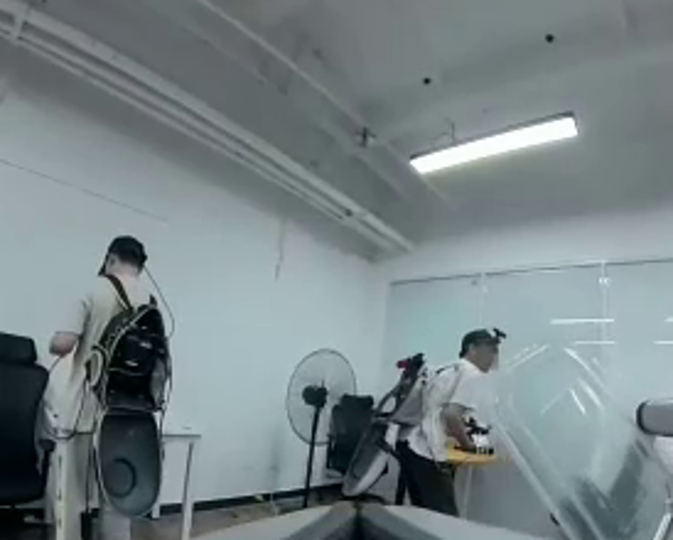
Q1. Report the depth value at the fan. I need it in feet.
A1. 9.3 feet

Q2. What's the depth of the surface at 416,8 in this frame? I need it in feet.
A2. 8.1 feet

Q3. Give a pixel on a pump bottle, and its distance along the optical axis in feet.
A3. Not in this picture

